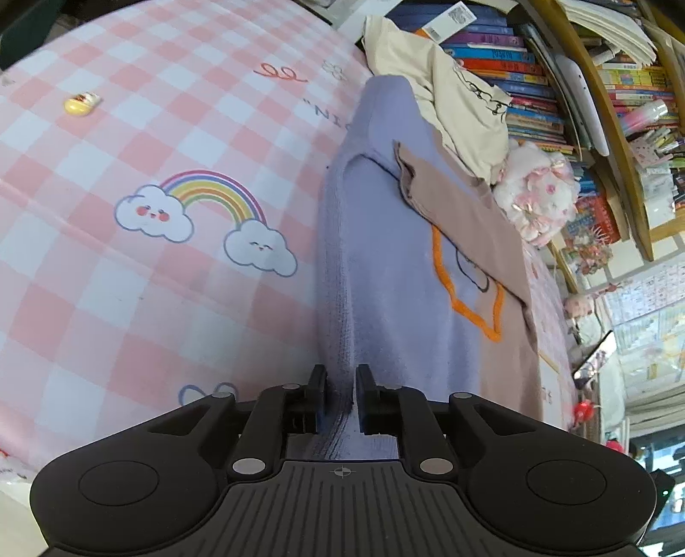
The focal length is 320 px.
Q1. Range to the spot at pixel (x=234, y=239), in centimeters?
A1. 16.3 cm.

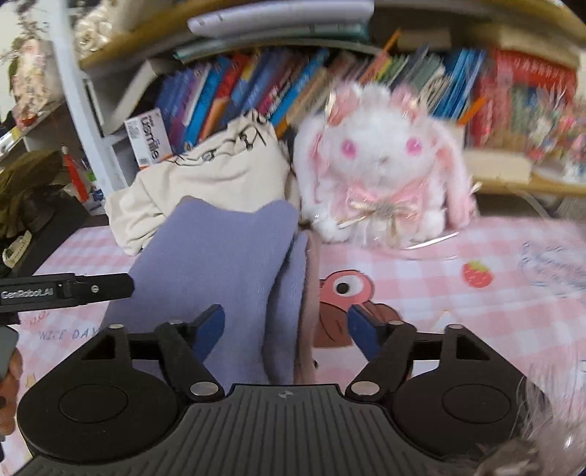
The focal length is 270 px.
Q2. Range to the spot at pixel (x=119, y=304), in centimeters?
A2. 20.7 cm.

